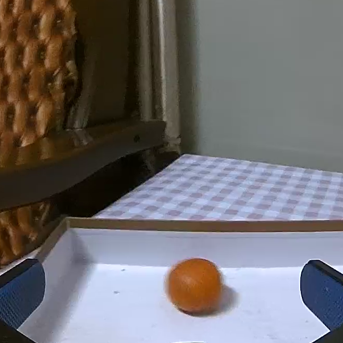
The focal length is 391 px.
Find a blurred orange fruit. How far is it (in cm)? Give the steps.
Location: (194, 286)
Opposite edges: (166, 286), (222, 286)
Size in pixels = 222 − 166 = 56 px
True size ≈ 4.0 cm
Distance from the camera = focal length × true size / size in pixels = 391 × 4.0 / 56 = 27.9 cm
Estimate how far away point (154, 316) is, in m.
0.271
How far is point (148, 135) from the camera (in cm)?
61.1
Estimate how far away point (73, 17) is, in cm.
56.7
